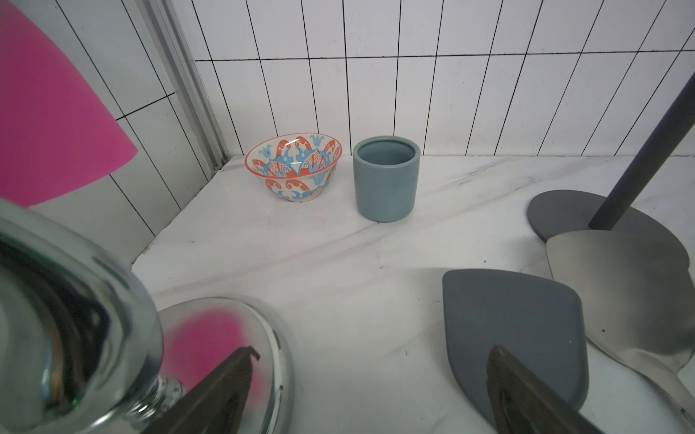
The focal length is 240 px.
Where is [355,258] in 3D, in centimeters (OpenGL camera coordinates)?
(-0.4, -3.8, -24.4)

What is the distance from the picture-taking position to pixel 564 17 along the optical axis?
1.064ft

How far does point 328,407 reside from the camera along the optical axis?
0.516ft

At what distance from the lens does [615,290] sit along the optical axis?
0.680 feet

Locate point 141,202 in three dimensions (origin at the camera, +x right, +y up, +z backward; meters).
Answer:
(-0.301, 0.021, -0.335)

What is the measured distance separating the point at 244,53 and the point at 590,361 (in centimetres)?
50.6

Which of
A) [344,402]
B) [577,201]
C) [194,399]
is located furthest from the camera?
[577,201]

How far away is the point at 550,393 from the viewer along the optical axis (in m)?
0.065

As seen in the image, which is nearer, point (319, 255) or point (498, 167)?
point (319, 255)

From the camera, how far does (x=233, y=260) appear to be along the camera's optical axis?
24.6 cm

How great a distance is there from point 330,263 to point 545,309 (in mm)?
174

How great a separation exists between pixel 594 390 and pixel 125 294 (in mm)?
272

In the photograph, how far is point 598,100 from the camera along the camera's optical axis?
0.382 meters

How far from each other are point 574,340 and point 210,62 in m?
0.524

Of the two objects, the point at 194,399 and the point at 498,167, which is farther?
the point at 498,167

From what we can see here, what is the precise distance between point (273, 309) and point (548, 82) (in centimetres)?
47.7

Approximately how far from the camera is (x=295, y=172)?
0.348 meters

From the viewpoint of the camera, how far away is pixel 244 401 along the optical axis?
0.087 m

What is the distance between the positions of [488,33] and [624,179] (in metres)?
0.242

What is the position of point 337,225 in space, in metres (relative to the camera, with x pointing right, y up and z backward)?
(-0.025, -0.008, -0.280)

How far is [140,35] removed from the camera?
0.330 m

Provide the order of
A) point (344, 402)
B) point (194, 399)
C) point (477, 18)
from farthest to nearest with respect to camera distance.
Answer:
point (477, 18) → point (344, 402) → point (194, 399)

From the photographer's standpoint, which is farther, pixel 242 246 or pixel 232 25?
pixel 232 25
